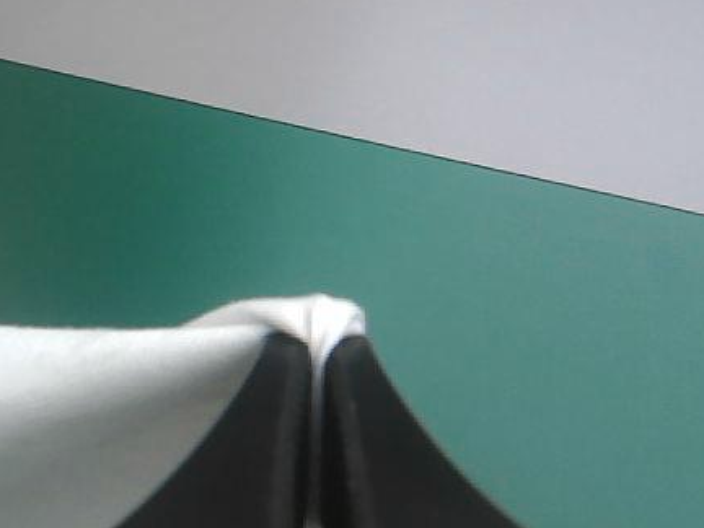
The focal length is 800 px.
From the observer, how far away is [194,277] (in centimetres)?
58.5

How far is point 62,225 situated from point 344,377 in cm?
54.5

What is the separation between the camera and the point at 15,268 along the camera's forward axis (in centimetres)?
57.8

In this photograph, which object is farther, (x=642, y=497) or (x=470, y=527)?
(x=642, y=497)

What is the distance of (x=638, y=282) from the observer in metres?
0.618

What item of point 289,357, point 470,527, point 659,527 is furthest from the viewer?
point 659,527

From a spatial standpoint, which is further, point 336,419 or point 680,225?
point 680,225

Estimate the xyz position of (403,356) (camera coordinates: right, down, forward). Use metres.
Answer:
(0.035, 0.063, 0.566)

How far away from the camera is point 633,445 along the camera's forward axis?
0.547 meters

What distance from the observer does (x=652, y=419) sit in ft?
1.830

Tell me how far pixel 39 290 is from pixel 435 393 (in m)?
0.286

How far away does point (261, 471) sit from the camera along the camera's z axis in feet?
0.273

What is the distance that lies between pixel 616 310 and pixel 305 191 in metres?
0.247

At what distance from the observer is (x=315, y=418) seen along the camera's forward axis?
0.360 ft

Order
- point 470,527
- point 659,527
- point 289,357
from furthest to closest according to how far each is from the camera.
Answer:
point 659,527 > point 289,357 > point 470,527

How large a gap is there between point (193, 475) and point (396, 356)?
48.7 cm

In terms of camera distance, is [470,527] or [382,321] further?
[382,321]

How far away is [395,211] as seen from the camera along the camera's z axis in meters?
0.635

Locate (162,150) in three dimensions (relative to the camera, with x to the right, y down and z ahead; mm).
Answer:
(-157, -93, 652)

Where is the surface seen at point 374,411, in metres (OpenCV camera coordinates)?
(0.002, 0.017, 0.097)

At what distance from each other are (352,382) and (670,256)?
583 millimetres

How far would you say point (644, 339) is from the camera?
59.1cm

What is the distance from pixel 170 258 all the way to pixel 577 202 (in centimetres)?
32.5
